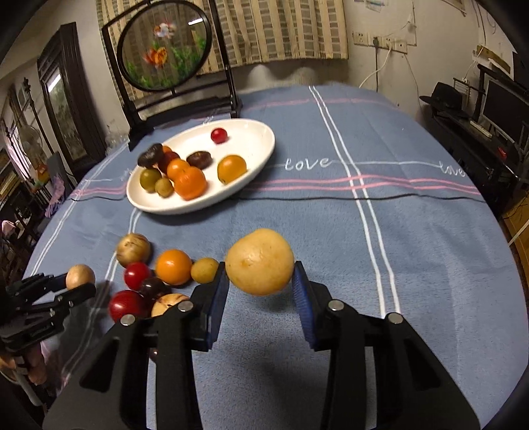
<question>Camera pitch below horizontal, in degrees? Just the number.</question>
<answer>47</answer>
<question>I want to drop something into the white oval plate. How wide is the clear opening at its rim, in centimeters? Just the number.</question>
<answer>24.1</answer>
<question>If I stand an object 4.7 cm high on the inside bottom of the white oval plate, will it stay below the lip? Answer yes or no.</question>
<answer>No.</answer>
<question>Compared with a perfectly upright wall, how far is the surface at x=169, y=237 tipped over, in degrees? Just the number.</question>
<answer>90</answer>
